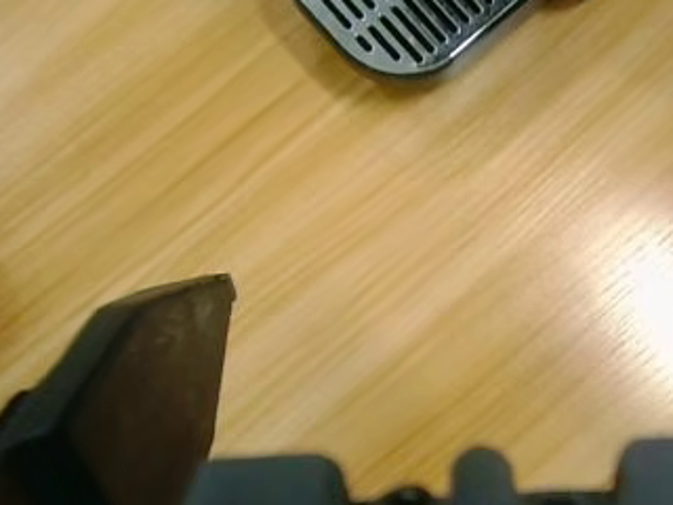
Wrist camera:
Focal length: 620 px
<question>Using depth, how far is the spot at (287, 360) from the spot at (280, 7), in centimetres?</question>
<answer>14.8 centimeters</answer>
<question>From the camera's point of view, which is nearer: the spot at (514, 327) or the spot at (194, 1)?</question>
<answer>the spot at (514, 327)</answer>
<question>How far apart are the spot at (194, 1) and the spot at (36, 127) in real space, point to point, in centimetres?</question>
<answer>8.2 centimeters</answer>
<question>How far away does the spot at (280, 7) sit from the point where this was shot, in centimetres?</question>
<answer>28.5 centimeters</answer>
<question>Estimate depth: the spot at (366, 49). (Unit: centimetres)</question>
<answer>25.3 centimeters</answer>
